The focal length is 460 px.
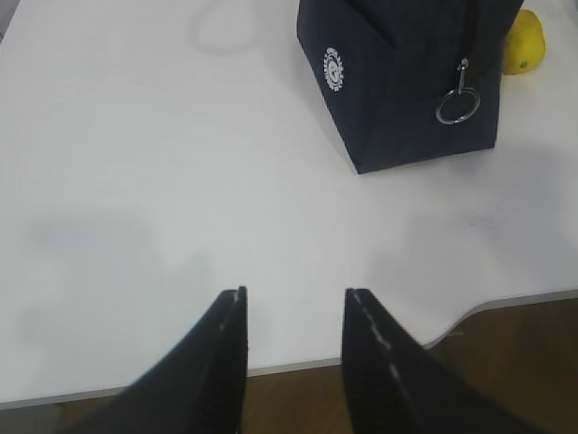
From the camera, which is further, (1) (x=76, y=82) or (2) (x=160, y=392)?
(1) (x=76, y=82)

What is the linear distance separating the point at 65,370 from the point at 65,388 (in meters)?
0.012

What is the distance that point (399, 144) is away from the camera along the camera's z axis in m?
0.349

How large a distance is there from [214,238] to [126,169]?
0.113 metres

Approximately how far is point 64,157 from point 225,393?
0.404 metres

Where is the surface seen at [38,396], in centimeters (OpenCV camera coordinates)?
(-16.7, 12.0, 31.3)

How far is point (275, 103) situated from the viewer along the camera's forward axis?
46.7cm

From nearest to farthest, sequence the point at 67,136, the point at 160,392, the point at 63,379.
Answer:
1. the point at 160,392
2. the point at 63,379
3. the point at 67,136

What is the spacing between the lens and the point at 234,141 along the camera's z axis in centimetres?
43.8

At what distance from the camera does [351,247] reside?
14.58 inches

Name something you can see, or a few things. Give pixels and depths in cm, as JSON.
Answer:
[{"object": "navy lunch bag", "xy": [408, 77], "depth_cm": 29.9}, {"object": "yellow lemon", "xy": [524, 43], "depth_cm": 40.6}]

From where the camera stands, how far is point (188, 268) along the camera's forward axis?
363mm

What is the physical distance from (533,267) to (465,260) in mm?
49

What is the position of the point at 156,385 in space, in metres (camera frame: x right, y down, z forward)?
(-0.021, 0.027, 0.075)

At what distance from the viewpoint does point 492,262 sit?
0.354 metres

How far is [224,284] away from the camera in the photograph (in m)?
0.352

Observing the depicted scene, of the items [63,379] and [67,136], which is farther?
[67,136]

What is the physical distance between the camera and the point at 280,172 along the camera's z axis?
418 mm
